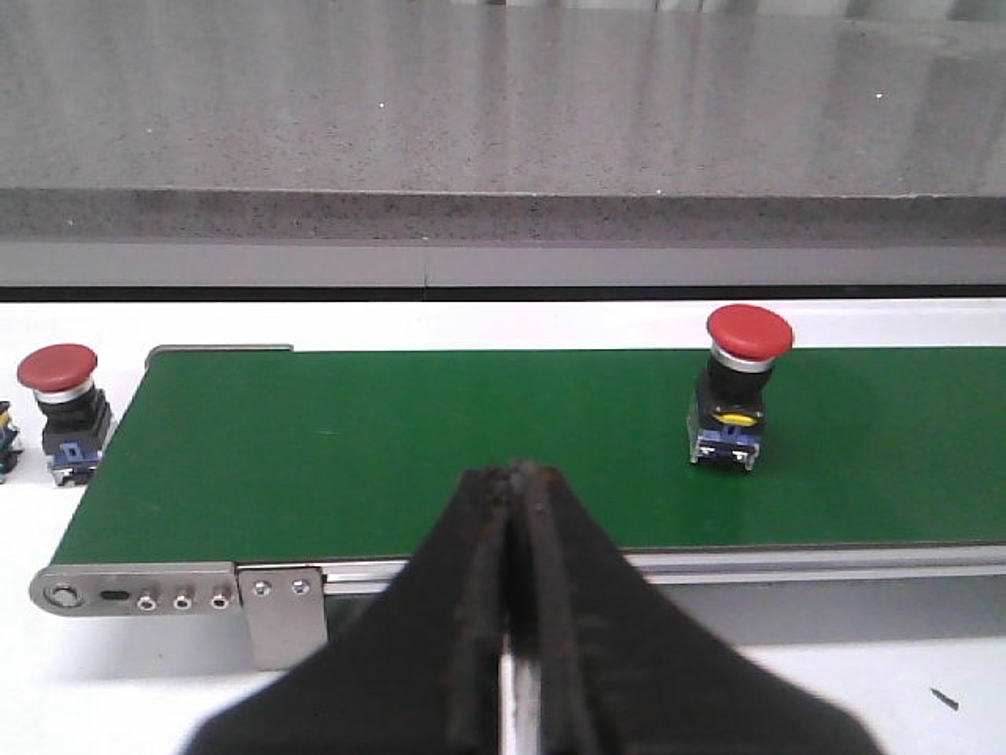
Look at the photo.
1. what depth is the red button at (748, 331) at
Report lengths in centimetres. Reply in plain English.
In this image, the depth of the red button at (748, 331) is roughly 35.1 centimetres.
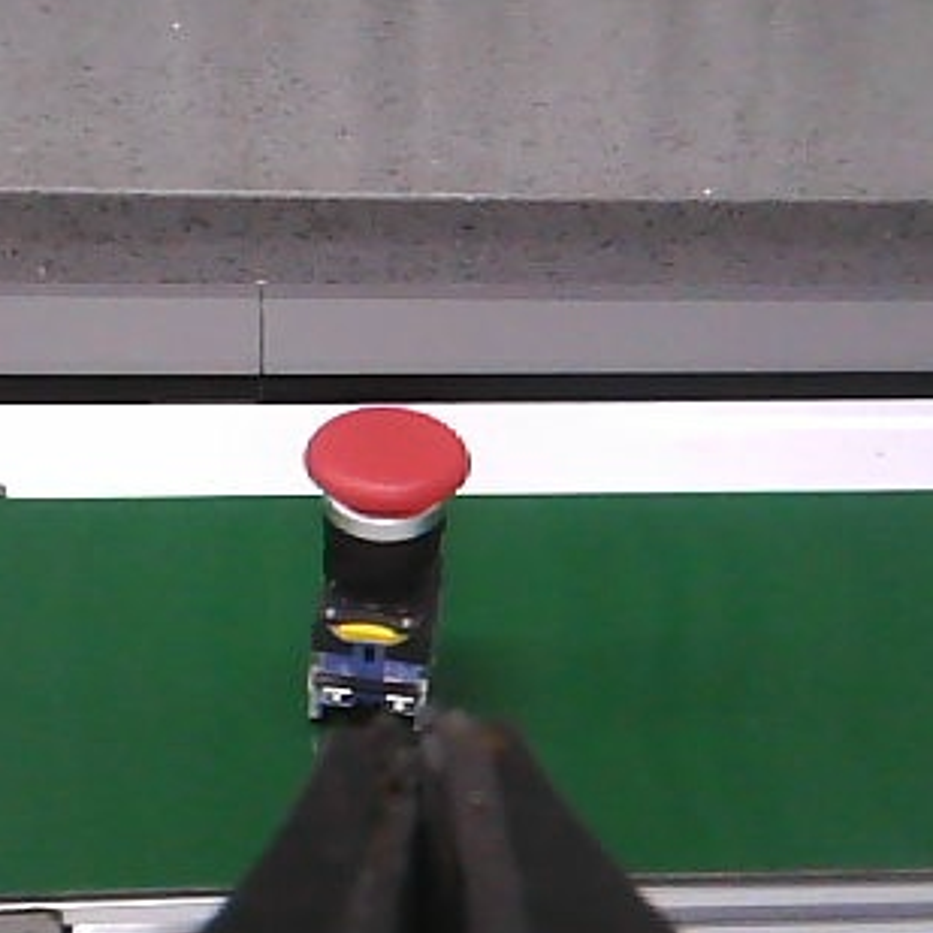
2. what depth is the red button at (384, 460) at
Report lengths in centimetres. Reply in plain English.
In this image, the depth of the red button at (384, 460) is roughly 34.1 centimetres.
